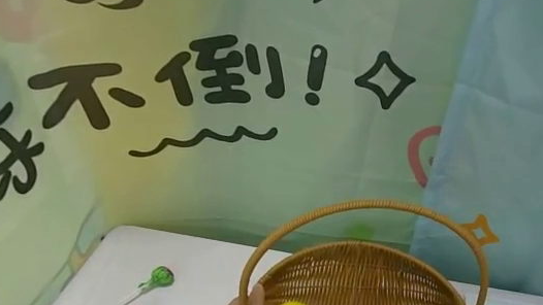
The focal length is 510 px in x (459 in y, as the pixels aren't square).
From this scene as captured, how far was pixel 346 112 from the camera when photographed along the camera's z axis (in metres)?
0.657

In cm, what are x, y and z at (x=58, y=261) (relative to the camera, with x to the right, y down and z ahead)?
(-26.0, 15.5, 70.0)

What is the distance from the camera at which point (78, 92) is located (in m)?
0.651

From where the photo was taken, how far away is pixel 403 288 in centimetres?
63.4

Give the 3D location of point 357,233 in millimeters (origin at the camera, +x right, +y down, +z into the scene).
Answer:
(130, 137, 779)

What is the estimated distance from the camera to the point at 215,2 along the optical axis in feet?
2.036

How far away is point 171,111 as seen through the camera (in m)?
0.707

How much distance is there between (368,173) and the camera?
2.323 ft

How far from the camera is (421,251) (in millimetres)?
762

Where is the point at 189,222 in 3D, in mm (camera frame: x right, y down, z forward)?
(-120, 118, 808)

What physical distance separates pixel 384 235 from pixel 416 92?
0.907ft

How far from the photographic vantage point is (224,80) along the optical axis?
0.693 meters

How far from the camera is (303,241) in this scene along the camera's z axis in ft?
2.562
